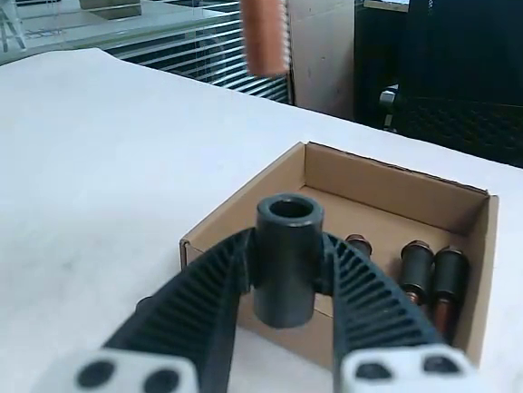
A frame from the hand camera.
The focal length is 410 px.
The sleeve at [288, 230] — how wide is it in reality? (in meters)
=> 0.019 m
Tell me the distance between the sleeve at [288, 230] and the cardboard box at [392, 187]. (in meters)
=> 0.216 m
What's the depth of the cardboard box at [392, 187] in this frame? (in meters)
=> 0.314 m
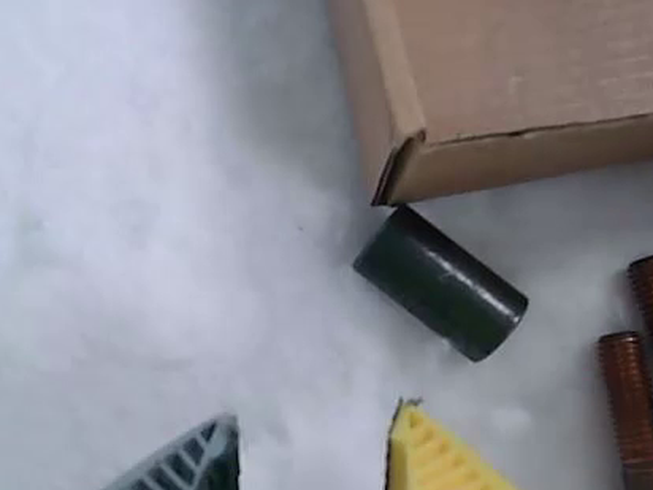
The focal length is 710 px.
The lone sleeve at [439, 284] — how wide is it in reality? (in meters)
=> 0.018 m
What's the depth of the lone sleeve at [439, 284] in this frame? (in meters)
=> 0.156 m
